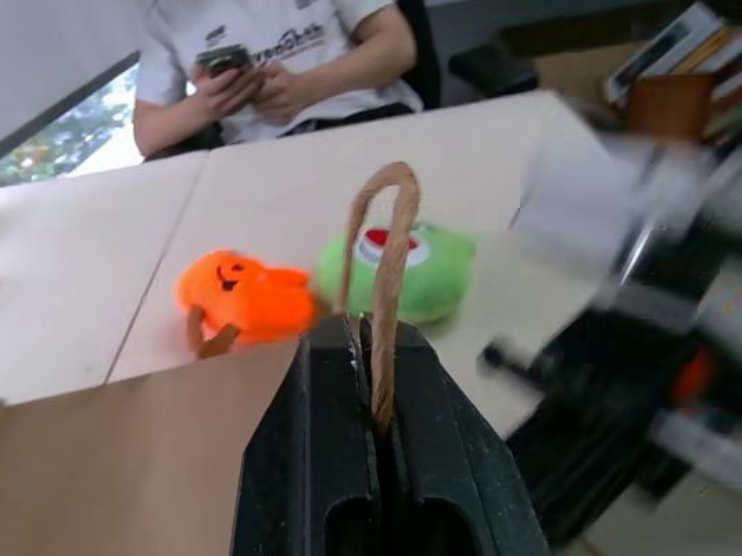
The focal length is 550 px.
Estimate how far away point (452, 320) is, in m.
0.339
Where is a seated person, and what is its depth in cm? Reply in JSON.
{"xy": [271, 49], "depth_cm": 93.3}
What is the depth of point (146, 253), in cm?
51.1
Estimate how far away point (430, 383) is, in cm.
7.0
